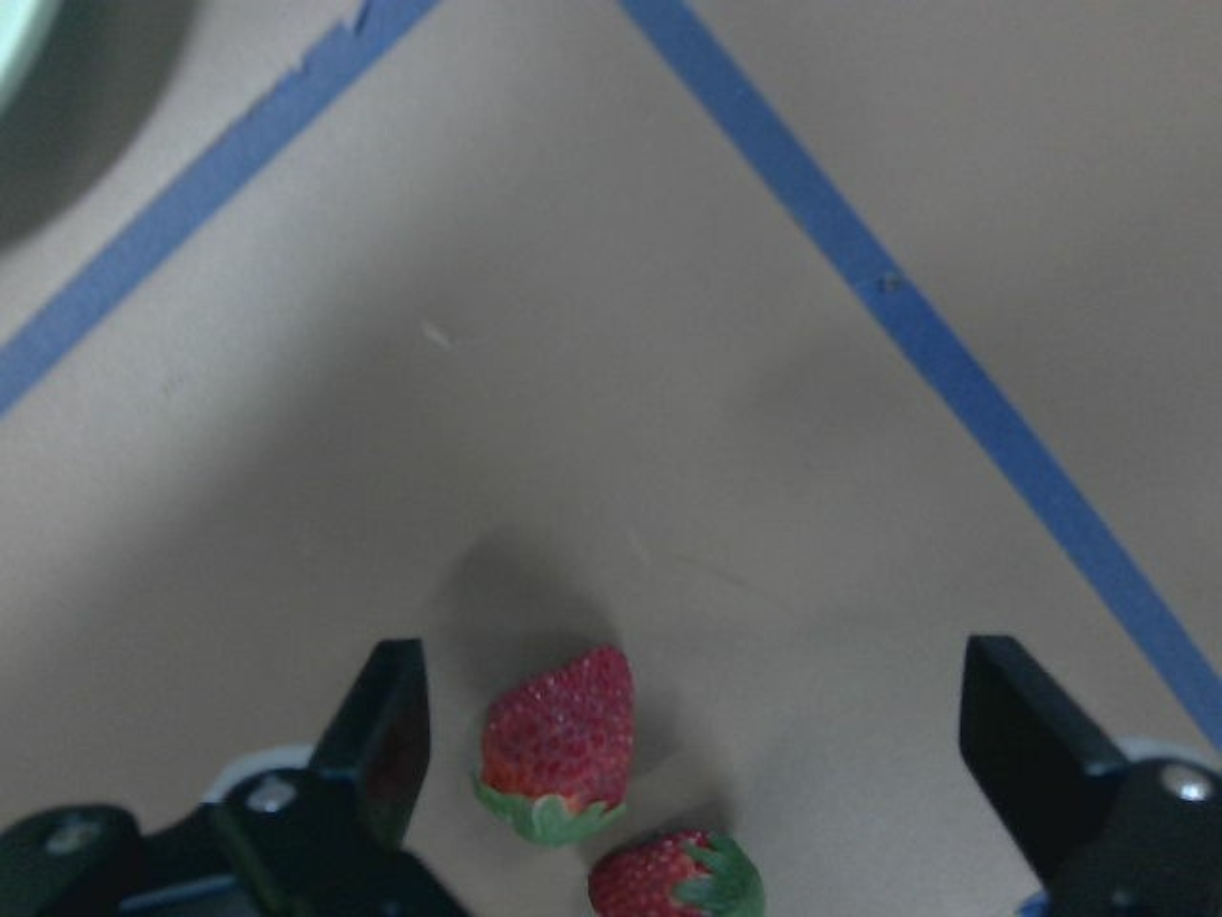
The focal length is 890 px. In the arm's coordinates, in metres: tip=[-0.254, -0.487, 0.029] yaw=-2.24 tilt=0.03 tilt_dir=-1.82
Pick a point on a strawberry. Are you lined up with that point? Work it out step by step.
Strawberry: at (558, 734)
Where the gripper would land: (680, 609)
Offset right in the image ≈ -0.025 m
Offset up in the image ≈ -0.017 m
Image right, in the arm's axes = (cos(yaw), sin(yaw)) = (cos(-2.24), sin(-2.24)) = (-0.620, -0.784)
Image up, in the arm's axes = (-sin(yaw), cos(yaw)) = (0.784, -0.620)
Move = offset right · image right + offset up · image up = -0.025 · (-0.620, -0.784) + (-0.017) · (0.784, -0.620) = (0.002, 0.030) m
Target = tip + move = (-0.254, -0.487) + (0.002, 0.030) = (-0.252, -0.457) m
Length of the move = √(0.002² + 0.030²) = 0.030 m
Lined up (within 0.02 m)? 0.030 ≥ 0.02, so no
